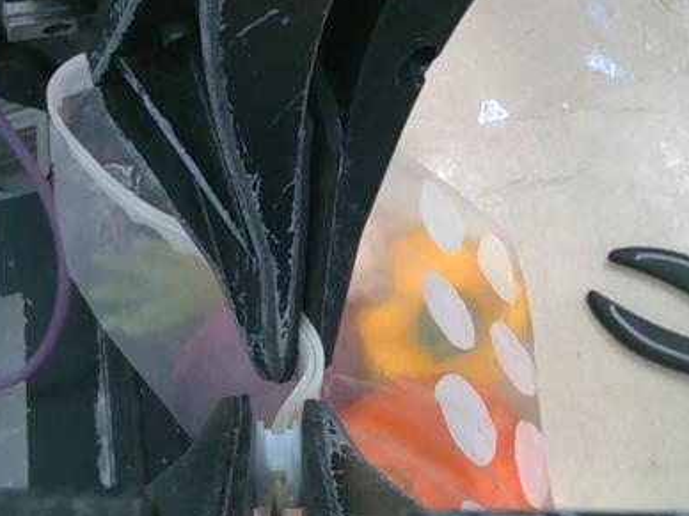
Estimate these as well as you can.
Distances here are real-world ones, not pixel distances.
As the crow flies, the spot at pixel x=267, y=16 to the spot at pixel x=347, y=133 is 36 mm.
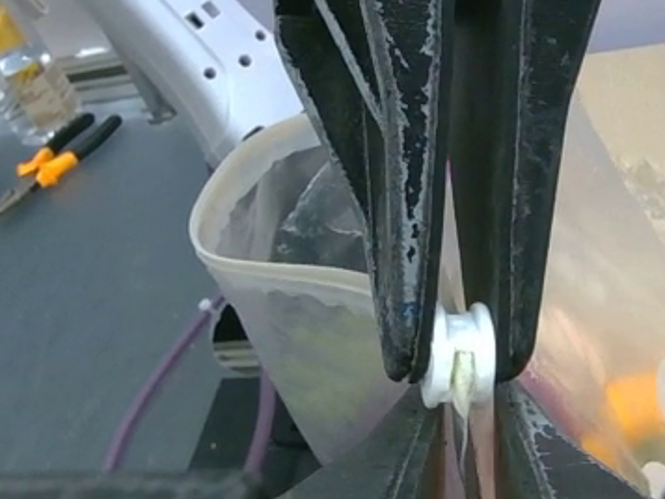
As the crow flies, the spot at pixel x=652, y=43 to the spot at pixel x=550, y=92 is 606 mm.
